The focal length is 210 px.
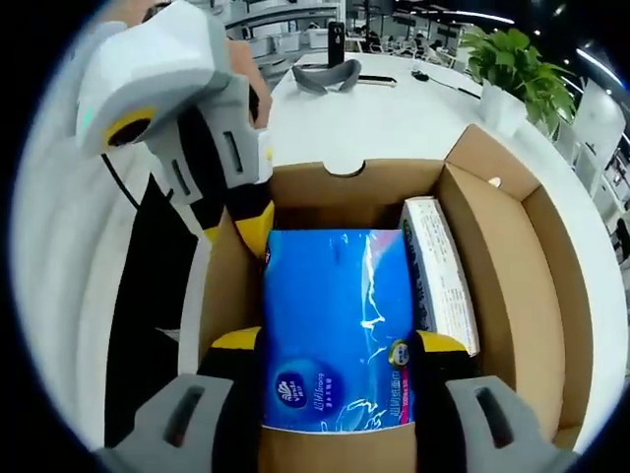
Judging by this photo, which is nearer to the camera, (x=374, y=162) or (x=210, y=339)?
(x=210, y=339)

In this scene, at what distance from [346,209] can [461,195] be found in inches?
3.43

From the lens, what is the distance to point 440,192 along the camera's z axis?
138 millimetres

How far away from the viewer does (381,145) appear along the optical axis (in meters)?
0.293

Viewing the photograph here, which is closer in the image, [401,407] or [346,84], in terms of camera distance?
[401,407]

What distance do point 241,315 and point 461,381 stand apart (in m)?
0.129

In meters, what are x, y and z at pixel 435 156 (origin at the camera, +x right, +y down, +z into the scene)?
(0.166, -0.135, 0.282)

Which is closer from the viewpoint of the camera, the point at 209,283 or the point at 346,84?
the point at 209,283

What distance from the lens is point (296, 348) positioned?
0.099 meters

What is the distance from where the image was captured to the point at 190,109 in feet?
0.252

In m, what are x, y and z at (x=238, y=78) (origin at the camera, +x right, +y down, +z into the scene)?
(-0.045, -0.080, 0.071)

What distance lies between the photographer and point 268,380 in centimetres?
9.0

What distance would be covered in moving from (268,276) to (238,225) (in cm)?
3.8

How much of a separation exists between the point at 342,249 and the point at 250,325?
0.280 feet

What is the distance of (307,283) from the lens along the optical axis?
0.118 m

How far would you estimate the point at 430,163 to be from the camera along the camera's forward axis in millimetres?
129

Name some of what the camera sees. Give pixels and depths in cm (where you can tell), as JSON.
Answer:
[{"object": "white packet", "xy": [438, 276], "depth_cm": 11.2}, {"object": "blue tissue pack", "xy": [335, 325], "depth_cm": 10.6}, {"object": "potted plant", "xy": [512, 59]}, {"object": "white table", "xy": [394, 113], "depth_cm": 36.1}, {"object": "open shoe box", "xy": [512, 296]}]

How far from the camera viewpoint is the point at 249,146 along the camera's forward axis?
9.6 centimetres
